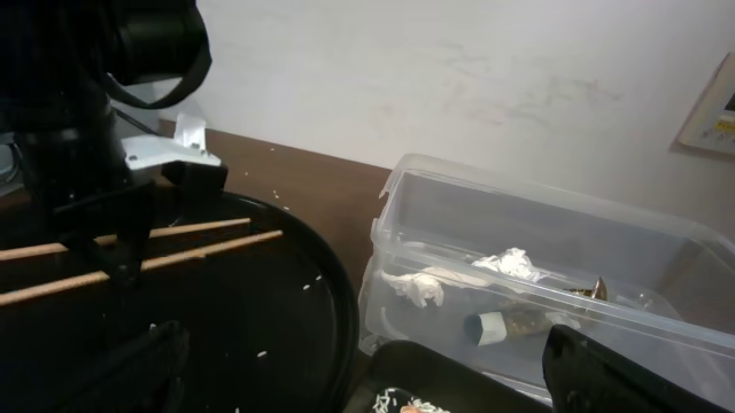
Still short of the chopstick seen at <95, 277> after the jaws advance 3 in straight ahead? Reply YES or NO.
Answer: YES
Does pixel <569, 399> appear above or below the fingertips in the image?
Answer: below
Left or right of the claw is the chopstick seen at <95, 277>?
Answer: left
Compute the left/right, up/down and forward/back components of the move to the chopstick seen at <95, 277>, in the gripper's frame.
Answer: left 9.0 in / down 4.5 in / forward 7.3 in
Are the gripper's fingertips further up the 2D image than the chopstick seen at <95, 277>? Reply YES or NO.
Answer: NO
